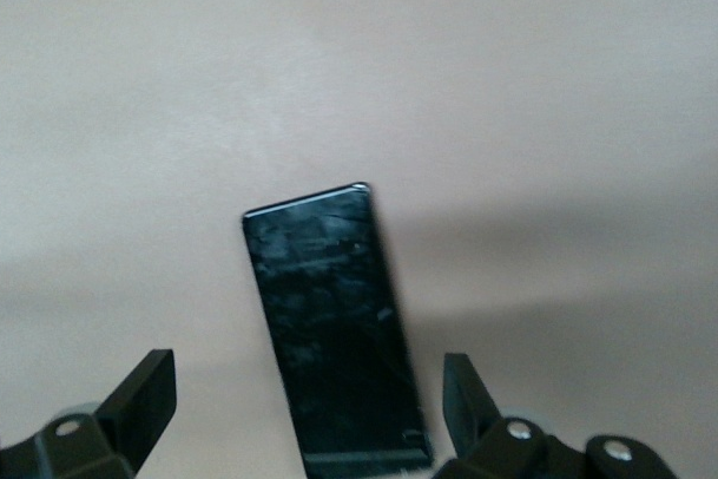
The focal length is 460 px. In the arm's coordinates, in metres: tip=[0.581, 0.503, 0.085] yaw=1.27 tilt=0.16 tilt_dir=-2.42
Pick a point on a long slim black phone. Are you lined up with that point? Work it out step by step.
Long slim black phone: at (335, 327)
Where the gripper would land: (344, 301)
Gap right in the image ≈ -0.005 m
Gap up in the image ≈ -0.014 m
Image right, in the arm's axes = (cos(yaw), sin(yaw)) = (cos(1.27), sin(1.27)) = (0.296, 0.955)
Image up, in the arm's axes = (-sin(yaw), cos(yaw)) = (-0.955, 0.296)
Move = gap right × image right + gap up × image up = -0.005 × (0.296, 0.955) + (-0.014) × (-0.955, 0.296) = (0.012, -0.009) m
Goal = tip + move = (0.581, 0.503) + (0.012, -0.009) = (0.593, 0.494) m
Length of the move = √(0.012² + (-0.009)²) = 0.015 m
Lined up (within 0.02 m)? 0.015 < 0.02, so yes
